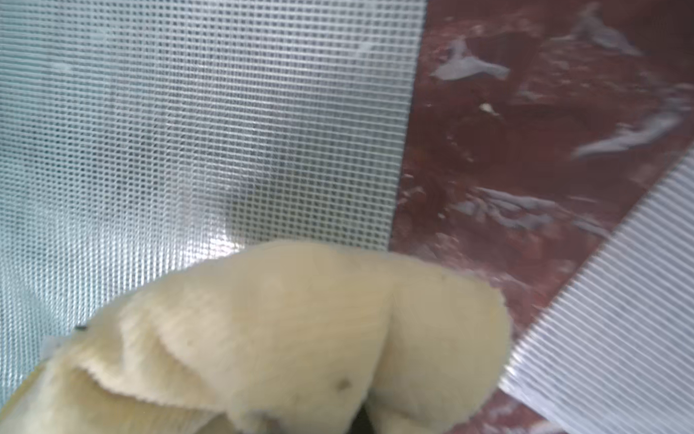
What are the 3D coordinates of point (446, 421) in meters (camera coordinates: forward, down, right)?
(0.094, 0.048, 0.024)

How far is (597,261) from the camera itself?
0.476 ft

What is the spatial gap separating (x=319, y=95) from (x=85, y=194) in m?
0.127

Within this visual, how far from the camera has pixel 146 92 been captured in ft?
0.460

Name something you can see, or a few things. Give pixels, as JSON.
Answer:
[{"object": "bunched pale yellow cloth", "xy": [273, 332]}]

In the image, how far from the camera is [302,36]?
131mm

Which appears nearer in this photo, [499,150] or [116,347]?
[116,347]

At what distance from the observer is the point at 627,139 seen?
0.134 meters

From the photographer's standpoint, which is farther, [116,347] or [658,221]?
[658,221]

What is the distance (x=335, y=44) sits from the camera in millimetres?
131

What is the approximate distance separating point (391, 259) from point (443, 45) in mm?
84

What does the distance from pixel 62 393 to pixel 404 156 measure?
4.96 inches

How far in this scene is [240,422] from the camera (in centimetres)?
7.1

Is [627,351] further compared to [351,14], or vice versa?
[627,351]

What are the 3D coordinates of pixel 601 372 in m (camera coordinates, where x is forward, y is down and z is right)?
(0.156, 0.057, 0.101)

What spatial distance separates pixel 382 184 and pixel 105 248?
0.471 ft

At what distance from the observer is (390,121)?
0.137 meters

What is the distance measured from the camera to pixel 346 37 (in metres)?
0.130
